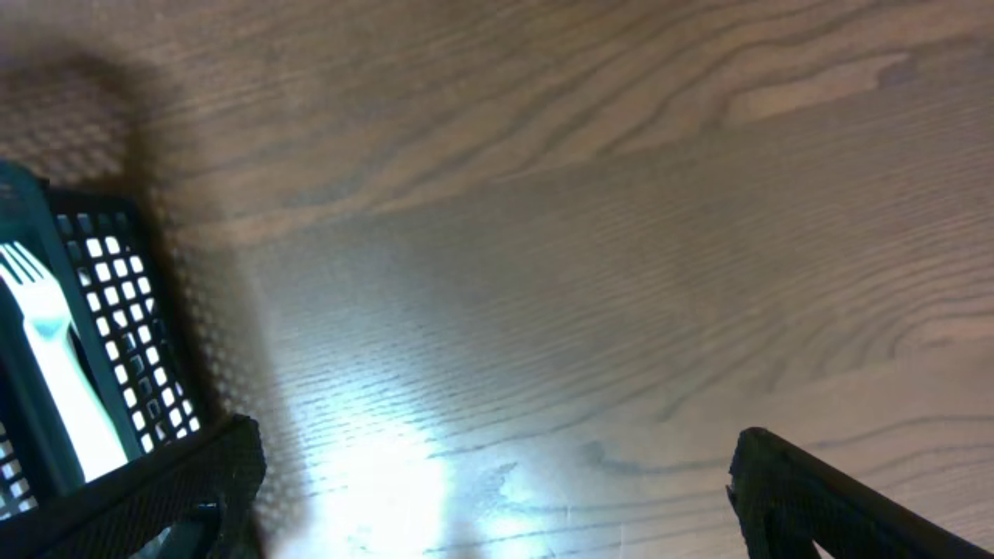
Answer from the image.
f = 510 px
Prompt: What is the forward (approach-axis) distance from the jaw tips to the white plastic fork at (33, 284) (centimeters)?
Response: 17.7

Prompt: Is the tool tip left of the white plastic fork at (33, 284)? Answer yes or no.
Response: No

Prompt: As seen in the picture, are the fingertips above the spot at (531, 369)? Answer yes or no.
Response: No

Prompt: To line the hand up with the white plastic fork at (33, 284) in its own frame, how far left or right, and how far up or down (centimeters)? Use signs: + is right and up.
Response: -25.7, -4.8

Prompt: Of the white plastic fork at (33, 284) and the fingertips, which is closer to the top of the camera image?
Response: The white plastic fork at (33, 284)

